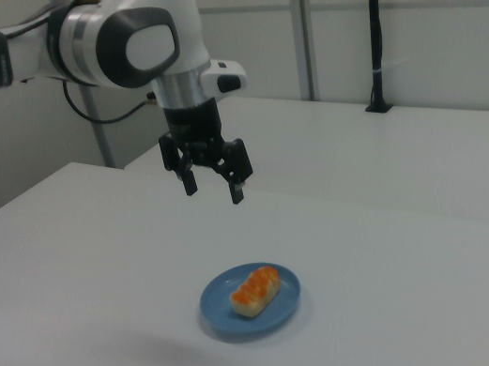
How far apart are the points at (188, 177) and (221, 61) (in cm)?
19.4
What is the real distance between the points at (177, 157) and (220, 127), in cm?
11.4
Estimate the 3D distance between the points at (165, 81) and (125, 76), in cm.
8.9
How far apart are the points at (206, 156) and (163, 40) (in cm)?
19.2
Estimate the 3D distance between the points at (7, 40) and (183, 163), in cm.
29.1
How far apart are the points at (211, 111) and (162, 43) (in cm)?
13.8
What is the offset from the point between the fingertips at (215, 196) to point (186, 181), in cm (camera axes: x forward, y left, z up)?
-0.1, 4.6, 2.4
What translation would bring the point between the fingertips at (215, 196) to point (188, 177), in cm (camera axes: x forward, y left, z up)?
0.1, 4.3, 3.0
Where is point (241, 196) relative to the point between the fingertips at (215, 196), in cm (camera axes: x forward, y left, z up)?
-3.5, -4.5, -0.2
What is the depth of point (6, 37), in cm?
66.3
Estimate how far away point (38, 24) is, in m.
0.699
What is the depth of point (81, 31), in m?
0.662
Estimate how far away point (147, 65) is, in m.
0.679
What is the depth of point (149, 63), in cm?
68.0
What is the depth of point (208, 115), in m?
0.803
